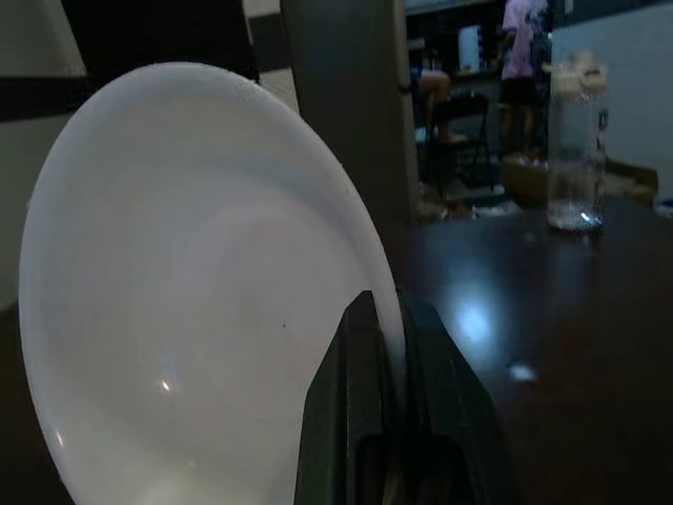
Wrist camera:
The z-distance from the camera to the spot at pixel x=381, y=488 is 70 millimeters.
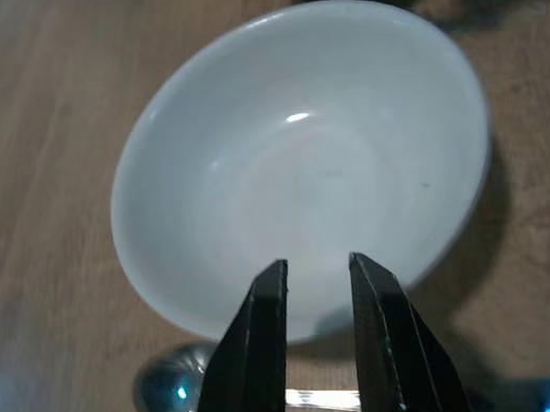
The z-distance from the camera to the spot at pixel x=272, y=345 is 76 millimeters.
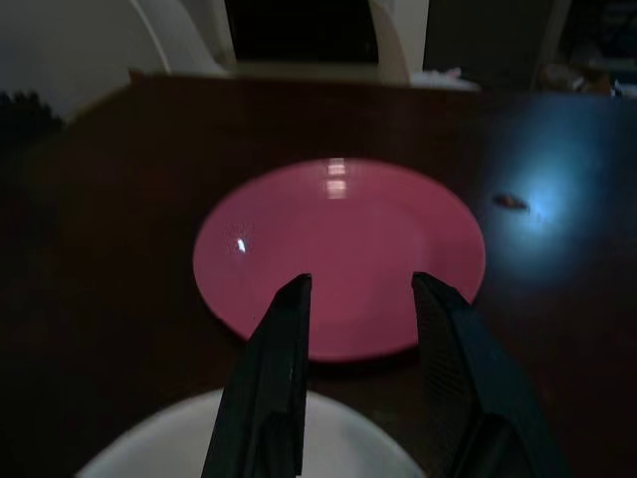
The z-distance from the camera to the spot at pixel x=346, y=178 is 353 millimeters.
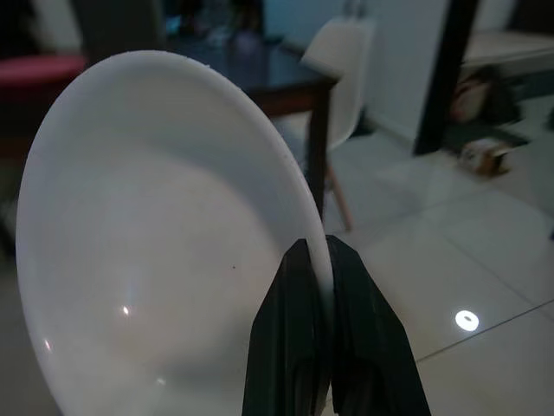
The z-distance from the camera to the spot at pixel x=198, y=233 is 131 millimeters.
